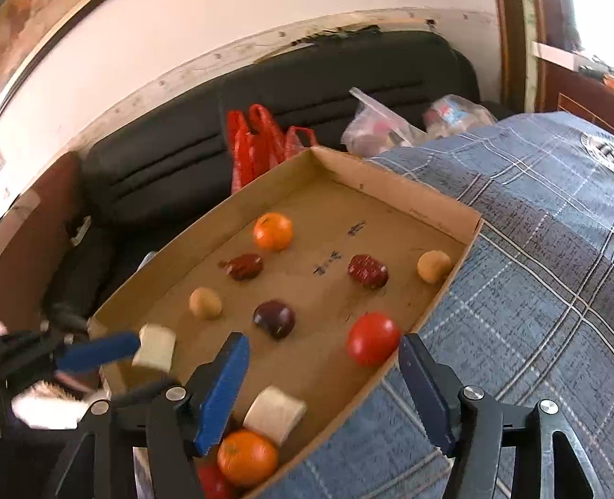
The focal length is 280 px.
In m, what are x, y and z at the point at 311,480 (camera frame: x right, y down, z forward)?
(0.001, 0.139, 0.128)

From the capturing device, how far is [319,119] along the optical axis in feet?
3.148

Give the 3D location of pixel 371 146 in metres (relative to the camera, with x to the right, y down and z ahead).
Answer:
(0.193, -0.316, 0.801)

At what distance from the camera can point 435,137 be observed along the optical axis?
0.776 meters

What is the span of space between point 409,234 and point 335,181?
4.32 inches

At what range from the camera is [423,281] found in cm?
20.4

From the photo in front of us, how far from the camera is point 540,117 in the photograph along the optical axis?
0.335 m

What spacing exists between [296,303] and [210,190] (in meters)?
0.985

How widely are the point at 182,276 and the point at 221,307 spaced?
72mm

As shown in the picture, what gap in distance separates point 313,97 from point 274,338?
0.963 metres

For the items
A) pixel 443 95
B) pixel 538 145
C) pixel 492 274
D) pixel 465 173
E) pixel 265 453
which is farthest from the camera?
pixel 443 95

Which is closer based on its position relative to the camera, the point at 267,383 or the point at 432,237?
the point at 267,383

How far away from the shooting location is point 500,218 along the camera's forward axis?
0.220m

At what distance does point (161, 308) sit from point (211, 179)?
0.919 m

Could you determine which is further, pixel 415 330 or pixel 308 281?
pixel 308 281

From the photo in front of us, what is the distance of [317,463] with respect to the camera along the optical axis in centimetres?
13.6

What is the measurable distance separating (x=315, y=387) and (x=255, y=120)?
3.007 ft

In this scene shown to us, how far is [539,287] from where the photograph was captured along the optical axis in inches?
6.69

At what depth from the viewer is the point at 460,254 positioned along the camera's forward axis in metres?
0.210

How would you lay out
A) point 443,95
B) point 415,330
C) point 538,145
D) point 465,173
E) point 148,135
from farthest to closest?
point 148,135 > point 443,95 > point 538,145 > point 465,173 > point 415,330

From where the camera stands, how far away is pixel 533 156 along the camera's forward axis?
0.278m

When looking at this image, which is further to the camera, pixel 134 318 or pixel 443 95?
pixel 443 95

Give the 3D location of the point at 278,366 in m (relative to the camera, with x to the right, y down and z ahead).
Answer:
(-0.020, 0.080, 0.182)
